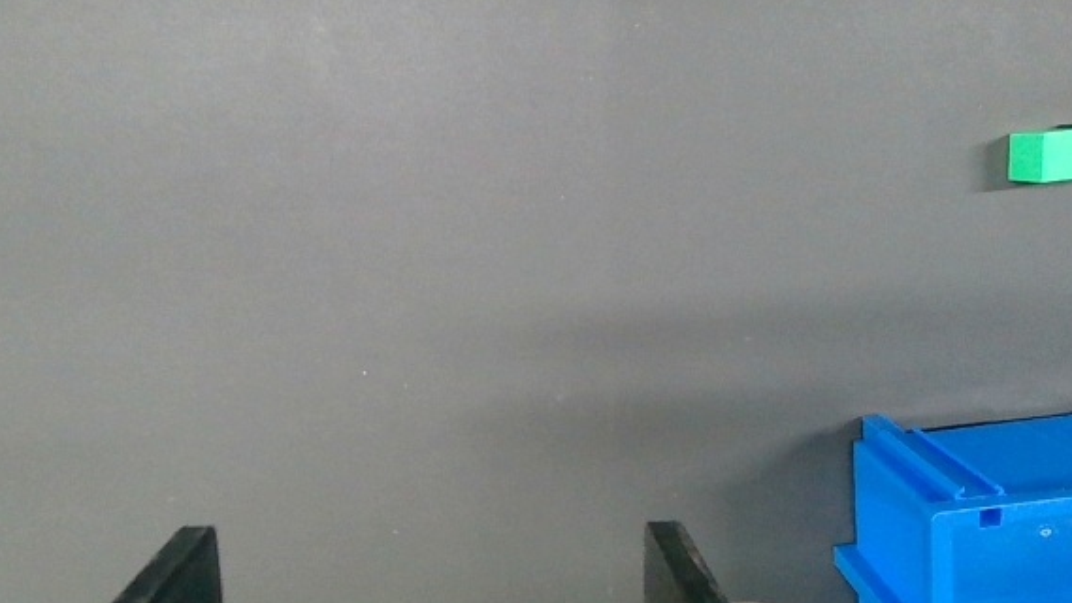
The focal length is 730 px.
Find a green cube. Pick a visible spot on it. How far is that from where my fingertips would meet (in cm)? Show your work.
Where the fingertips would meet: pixel (434, 572), depth: about 16.4 cm
Green cube: pixel (1042, 157), depth: about 52.3 cm
Forward = object depth - fingertip depth = 52.3 - 16.4 = 35.9 cm
Right of the fingertips: about 41.6 cm
Down from the fingertips: about -16.3 cm
Distance = sqrt(forward^2 + right^2 + down^2) = sqrt(35.9^2 + 41.6^2 + (-16.3)^2) = 57.3 cm
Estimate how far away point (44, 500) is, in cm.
61.9
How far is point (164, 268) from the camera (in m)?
0.58
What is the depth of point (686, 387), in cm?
58.7
